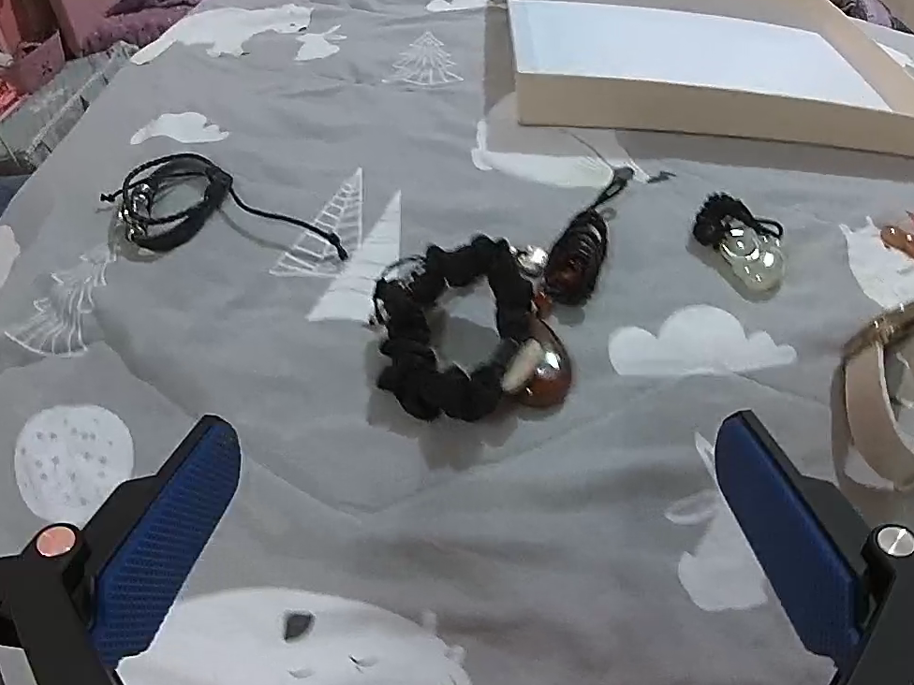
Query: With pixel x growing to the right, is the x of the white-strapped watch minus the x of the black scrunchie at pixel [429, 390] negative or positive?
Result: Positive
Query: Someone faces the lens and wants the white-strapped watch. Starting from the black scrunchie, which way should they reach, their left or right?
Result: Left
